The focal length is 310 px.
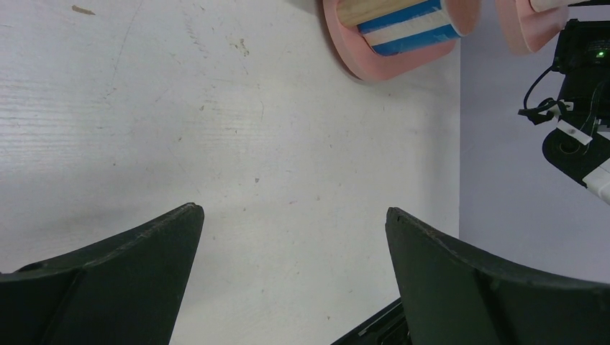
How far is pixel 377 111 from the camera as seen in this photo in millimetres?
456

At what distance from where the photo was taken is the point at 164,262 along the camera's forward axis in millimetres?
110

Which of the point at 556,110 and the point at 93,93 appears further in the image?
the point at 556,110

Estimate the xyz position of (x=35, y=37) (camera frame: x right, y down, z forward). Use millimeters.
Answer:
(-163, -85, 188)

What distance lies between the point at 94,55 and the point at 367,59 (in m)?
0.290

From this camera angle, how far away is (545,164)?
62.2cm

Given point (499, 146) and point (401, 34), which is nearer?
point (401, 34)

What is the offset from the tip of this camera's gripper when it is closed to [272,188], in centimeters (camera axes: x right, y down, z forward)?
(-2.7, -0.4, 17.4)

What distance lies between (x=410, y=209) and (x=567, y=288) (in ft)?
1.692

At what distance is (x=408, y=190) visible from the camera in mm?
536

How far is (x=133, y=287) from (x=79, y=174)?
0.511ft

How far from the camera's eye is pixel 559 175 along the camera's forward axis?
1.996ft

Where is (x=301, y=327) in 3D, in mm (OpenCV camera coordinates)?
(-2, 177, 362)

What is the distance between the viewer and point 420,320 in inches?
4.16

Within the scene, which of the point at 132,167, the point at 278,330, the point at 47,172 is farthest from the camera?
the point at 278,330

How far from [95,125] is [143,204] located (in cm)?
6.5

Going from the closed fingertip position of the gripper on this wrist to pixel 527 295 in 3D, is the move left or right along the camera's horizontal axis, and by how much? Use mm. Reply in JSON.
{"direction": "right", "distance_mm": 45}

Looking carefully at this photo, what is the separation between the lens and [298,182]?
349mm

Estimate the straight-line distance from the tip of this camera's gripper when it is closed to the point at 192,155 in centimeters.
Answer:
14.6

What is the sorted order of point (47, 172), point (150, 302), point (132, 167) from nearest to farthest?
point (150, 302) → point (47, 172) → point (132, 167)

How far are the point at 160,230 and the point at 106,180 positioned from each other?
14.3cm

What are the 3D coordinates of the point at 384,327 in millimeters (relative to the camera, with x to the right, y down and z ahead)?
(128, 238, 488)

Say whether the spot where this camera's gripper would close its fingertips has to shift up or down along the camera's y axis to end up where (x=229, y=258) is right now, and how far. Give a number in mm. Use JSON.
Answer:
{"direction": "down", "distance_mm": 60}

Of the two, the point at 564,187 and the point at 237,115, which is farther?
the point at 564,187

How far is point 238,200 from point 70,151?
0.446 ft

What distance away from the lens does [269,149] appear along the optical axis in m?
0.319

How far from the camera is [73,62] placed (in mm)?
201
